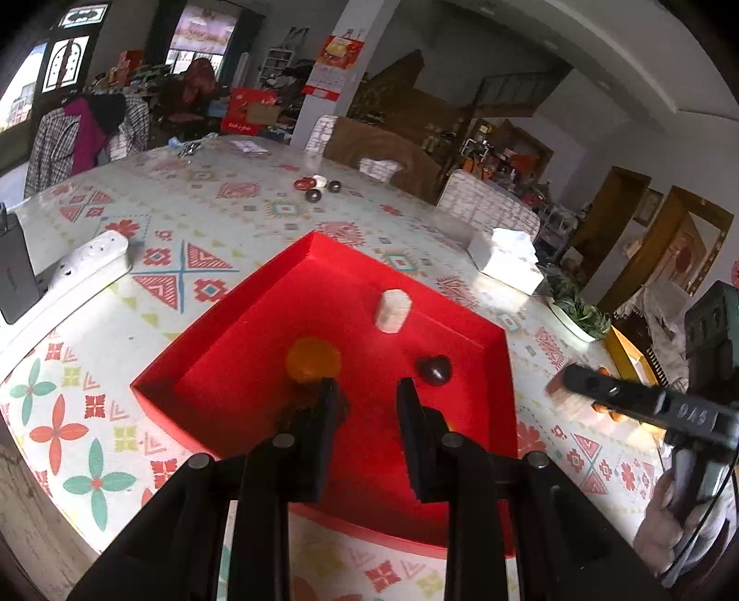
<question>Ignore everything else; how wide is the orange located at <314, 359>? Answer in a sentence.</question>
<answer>The breadth of the orange located at <314, 359> is about 35 mm.</answer>
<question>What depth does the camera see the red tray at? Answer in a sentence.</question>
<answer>The depth of the red tray is 153 mm.</answer>
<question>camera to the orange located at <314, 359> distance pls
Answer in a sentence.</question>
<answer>In this image, the depth of the orange located at <314, 359> is roughly 168 mm.</answer>
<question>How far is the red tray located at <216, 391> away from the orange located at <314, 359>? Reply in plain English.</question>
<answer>Straight-line distance, the red tray located at <216, 391> to the orange located at <314, 359>: 66 mm.</answer>
